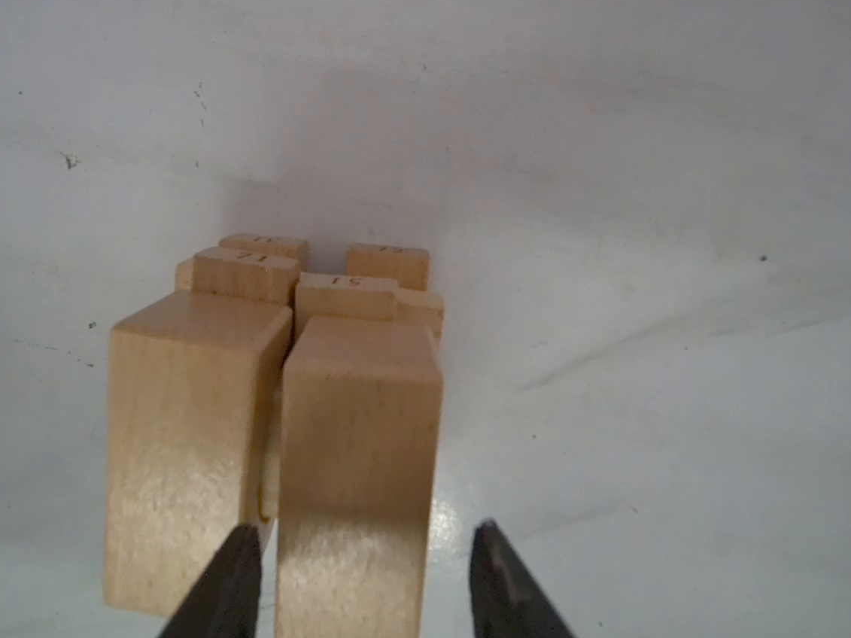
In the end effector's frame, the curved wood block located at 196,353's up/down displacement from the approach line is 3.1 cm up.
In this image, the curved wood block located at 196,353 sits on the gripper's left.
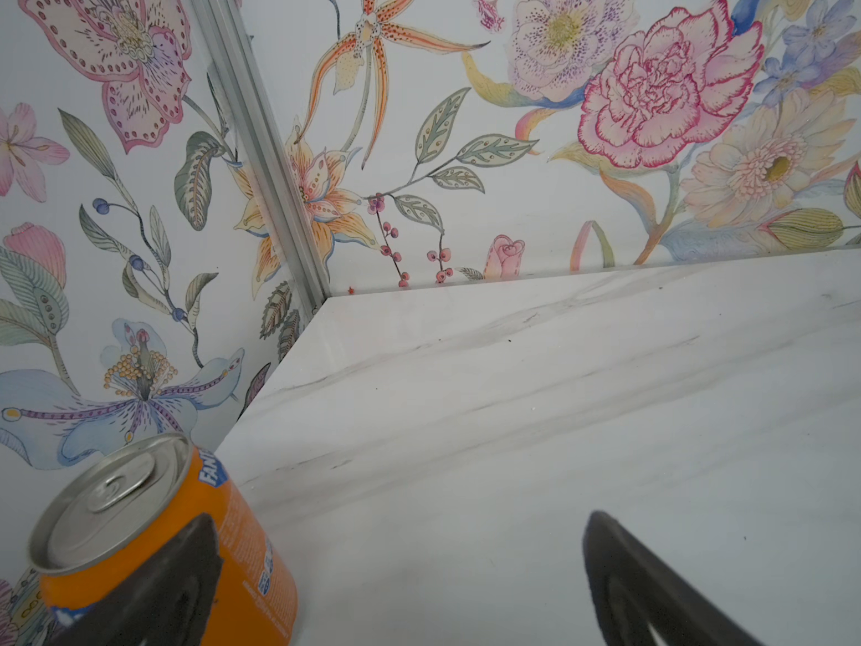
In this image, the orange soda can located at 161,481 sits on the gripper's left.
